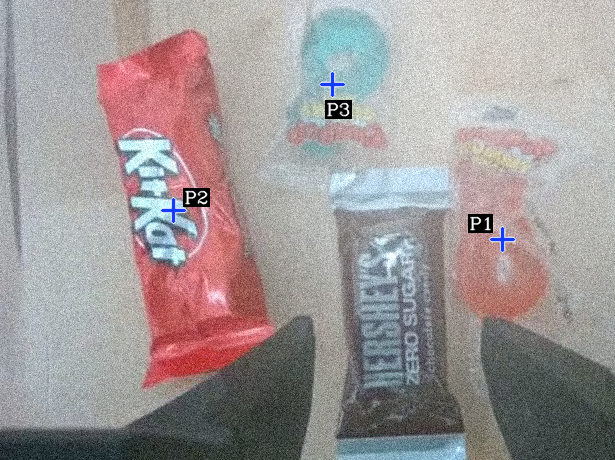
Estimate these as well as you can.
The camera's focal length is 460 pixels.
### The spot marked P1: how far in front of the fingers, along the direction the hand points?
Close to 1.7 centimeters.

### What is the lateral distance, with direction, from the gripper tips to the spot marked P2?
Roughly 5.7 centimeters to the left for the spot marked P2.

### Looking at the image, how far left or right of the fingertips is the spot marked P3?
It comes to 1.7 centimeters to the left.

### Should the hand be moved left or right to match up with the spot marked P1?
That's right.

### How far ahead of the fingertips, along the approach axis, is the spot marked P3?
Approximately 3.8 centimeters.

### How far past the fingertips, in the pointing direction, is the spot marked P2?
1.4 centimeters or so.

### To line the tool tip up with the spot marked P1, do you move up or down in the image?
Head up to aim at the spot marked P1.

